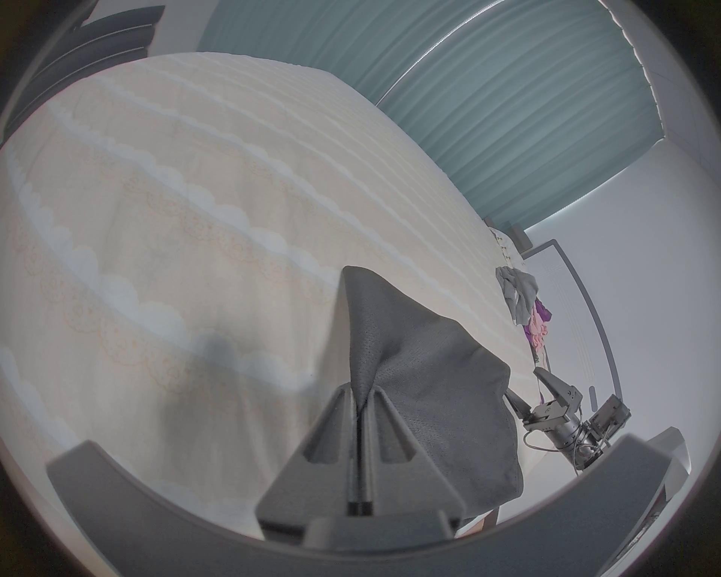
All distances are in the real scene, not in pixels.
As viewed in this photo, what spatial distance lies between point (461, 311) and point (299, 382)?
25.2 cm

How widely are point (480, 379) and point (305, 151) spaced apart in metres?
0.351

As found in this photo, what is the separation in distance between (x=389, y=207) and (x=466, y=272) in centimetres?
21.9

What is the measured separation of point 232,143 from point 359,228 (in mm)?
141

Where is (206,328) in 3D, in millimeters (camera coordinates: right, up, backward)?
(-71, -18, -75)

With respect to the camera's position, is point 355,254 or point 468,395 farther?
point 468,395

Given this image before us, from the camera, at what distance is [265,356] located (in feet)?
0.289

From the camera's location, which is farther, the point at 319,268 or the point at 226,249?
the point at 319,268

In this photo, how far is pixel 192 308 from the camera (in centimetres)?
7.4

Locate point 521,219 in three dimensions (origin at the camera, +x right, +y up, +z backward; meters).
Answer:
(1.534, 0.659, -1.458)

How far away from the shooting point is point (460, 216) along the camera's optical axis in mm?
609

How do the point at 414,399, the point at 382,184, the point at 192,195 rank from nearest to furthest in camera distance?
the point at 192,195 → the point at 414,399 → the point at 382,184

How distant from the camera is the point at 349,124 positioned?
336mm

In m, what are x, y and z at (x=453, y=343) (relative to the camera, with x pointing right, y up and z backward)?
(0.102, -0.060, -0.196)

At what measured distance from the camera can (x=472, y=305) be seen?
0.309m

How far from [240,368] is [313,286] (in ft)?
0.214

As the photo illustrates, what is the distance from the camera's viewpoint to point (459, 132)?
1042mm

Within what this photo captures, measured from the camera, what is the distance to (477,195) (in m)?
1.394

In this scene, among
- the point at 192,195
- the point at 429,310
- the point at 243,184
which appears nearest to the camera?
the point at 192,195

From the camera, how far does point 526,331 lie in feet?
2.158

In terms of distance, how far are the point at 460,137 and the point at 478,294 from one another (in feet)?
4.550

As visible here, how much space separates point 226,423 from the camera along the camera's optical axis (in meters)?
0.064

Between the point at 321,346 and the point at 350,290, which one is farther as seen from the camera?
the point at 350,290
